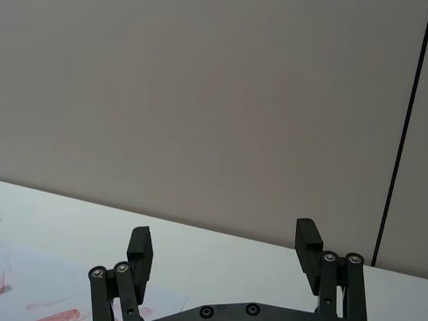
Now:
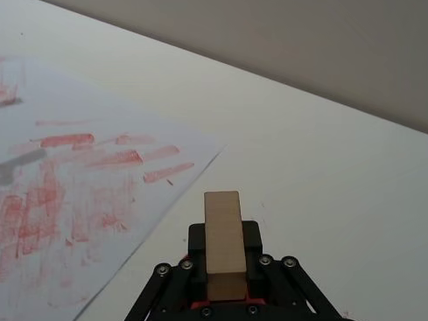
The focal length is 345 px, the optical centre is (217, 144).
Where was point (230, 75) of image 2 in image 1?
[182, 234]
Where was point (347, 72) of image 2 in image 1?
[269, 218]
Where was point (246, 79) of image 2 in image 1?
[195, 235]
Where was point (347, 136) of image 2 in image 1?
[277, 273]
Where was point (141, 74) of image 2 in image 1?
[109, 245]
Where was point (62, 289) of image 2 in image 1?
out of view
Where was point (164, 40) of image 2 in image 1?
[123, 208]
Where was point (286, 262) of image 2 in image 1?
on the gripper
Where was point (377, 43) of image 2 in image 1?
[285, 197]
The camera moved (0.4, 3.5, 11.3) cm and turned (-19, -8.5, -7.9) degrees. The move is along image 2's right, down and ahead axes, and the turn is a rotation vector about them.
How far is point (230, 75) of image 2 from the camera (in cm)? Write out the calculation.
Same point in image 1: (182, 234)
Lens distortion: small
Corrected for the turn = (182, 234) rotated by (19, 8.5, 7.9) degrees = (230, 116)
Parallax in y = 116 - 75 = 41 px
Pixels from centre = 116 - 144 = -28 px
Depth = (focal length * move down - pixels from centre * move ahead) / parallax = (345 * 3.5 - (-28) * 11.3) / 41 = (1207.5 - (-316.4)) / 41 = 1523.9 / 41 = 37.2 cm
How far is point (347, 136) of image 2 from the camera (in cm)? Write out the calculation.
Same point in image 1: (277, 273)
Lens distortion: small
Corrected for the turn = (277, 273) rotated by (19, 8.5, 7.9) degrees = (315, 165)
Parallax in x = 315 - 347 = -32 px
Pixels from centre = 315 - 217 = 98 px
Depth = (focal length * move right - pixels from centre * move ahead) / parallax = (345 * 0.4 - 98 * 11.3) / (-32) = (138 - 1107.4) / (-32) = -969.4 / (-32) = 30.3 cm
